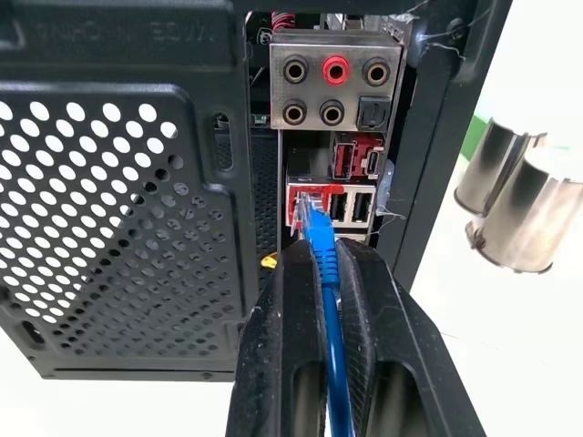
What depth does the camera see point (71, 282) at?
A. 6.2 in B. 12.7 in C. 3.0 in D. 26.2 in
A
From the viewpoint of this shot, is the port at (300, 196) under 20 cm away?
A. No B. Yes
B
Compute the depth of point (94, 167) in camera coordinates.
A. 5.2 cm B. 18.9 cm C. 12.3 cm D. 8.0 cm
C
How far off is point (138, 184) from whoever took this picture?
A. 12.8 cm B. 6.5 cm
A
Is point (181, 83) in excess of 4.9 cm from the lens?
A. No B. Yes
B
